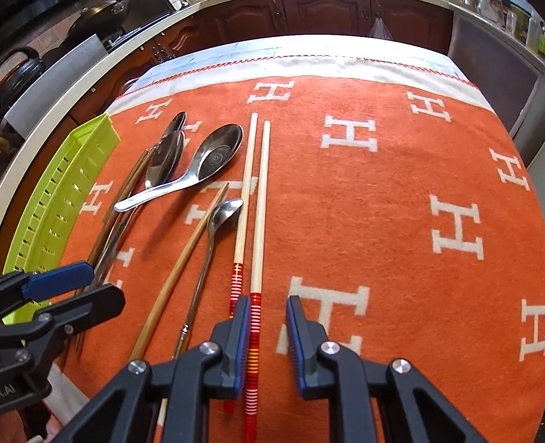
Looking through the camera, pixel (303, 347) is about 78 millimetres away.
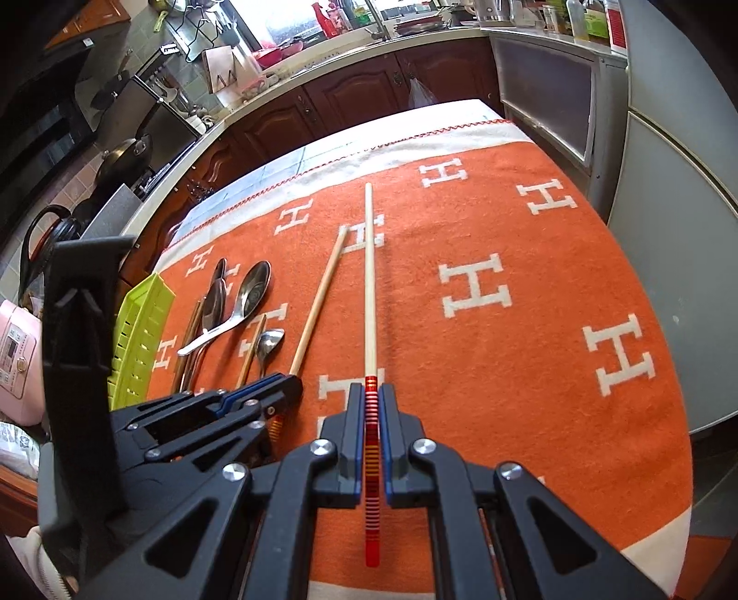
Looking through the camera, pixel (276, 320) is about 233 millimetres away.
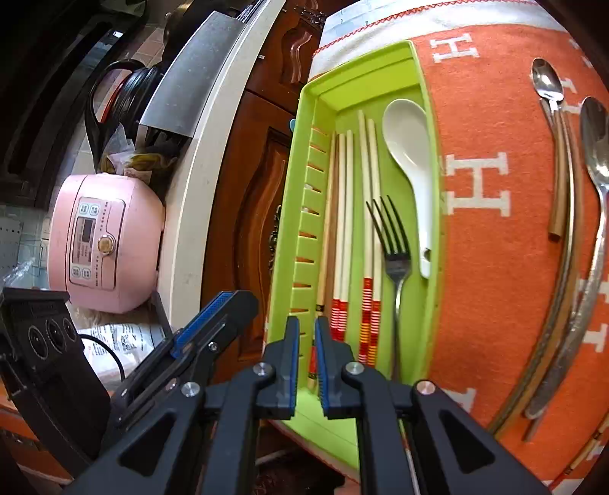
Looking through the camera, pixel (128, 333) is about 268 millimetres away.
